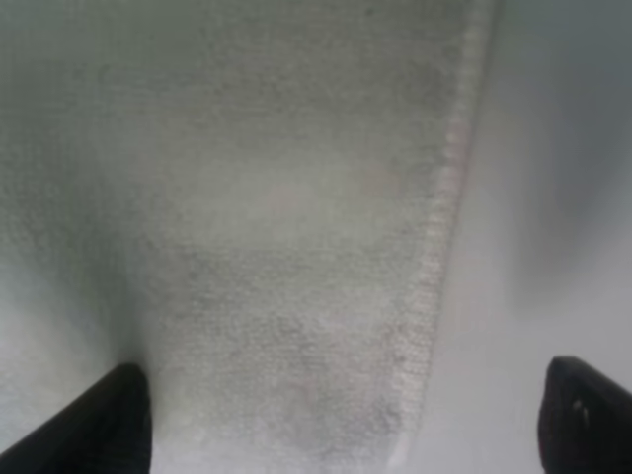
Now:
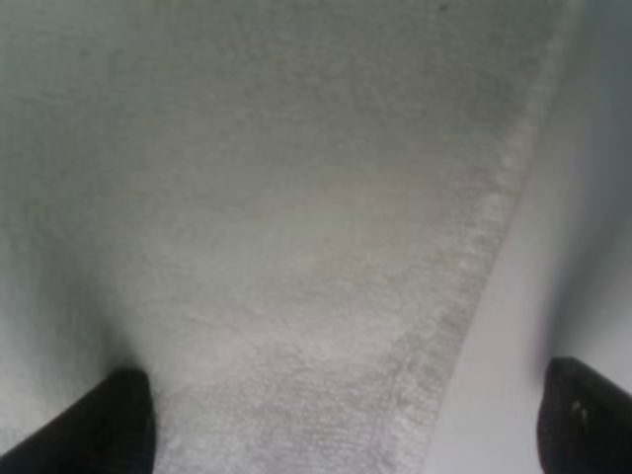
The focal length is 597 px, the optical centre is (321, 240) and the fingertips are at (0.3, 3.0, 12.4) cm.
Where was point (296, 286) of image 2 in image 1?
[286, 261]
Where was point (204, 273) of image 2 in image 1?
[205, 251]
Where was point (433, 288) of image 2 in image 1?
[406, 256]
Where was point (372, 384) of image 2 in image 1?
[370, 349]
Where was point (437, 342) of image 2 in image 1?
[420, 302]
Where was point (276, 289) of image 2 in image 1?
[268, 264]
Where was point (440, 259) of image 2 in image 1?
[408, 229]
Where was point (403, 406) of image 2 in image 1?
[399, 363]
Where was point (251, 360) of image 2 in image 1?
[258, 336]
